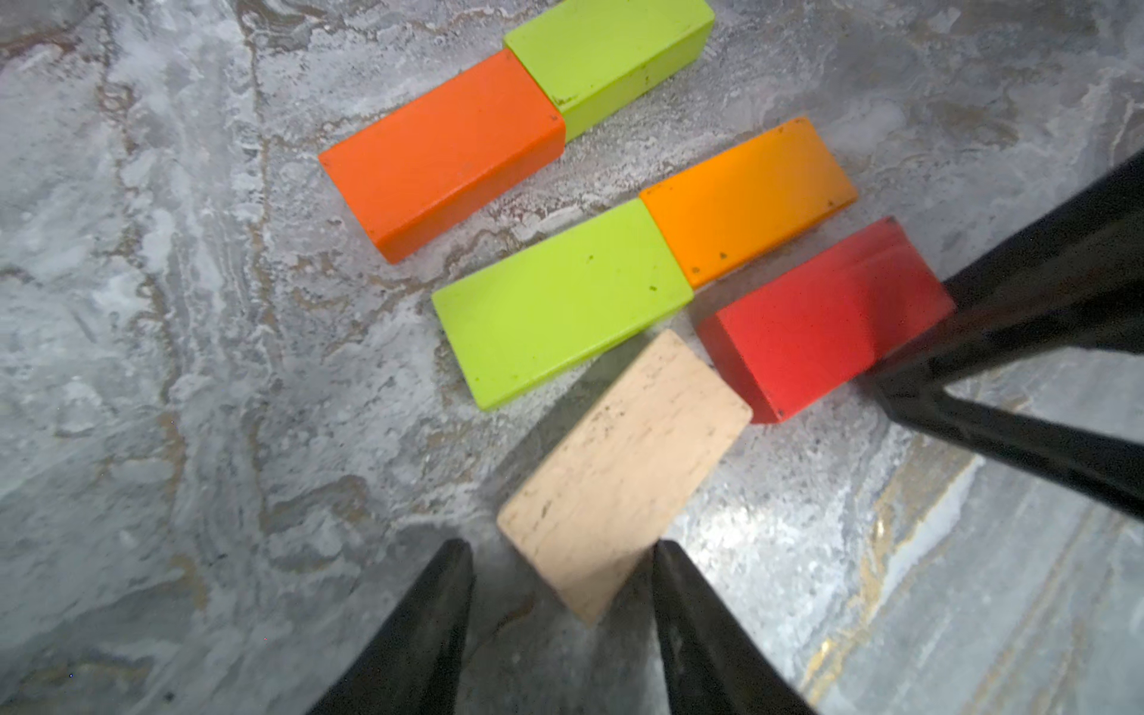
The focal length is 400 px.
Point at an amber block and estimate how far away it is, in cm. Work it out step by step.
Pixel: (749, 198)
Edge pixels: (725, 151), (776, 246)
Span in pixels = sqrt((776 - 725)^2 + (246 - 151)^2) = 108 px
Real span ≈ 2.6 cm
Depth = focal length * real span / span in pixels = 400 * 2.6 / 108 = 9.6 cm
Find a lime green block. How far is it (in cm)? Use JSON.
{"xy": [558, 296], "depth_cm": 9.1}
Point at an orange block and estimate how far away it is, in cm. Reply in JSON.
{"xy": [445, 153], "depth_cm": 9.6}
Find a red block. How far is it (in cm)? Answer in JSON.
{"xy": [823, 317], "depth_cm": 9.1}
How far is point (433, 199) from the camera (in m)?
0.094
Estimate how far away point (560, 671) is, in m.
0.086
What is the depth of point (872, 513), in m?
0.098
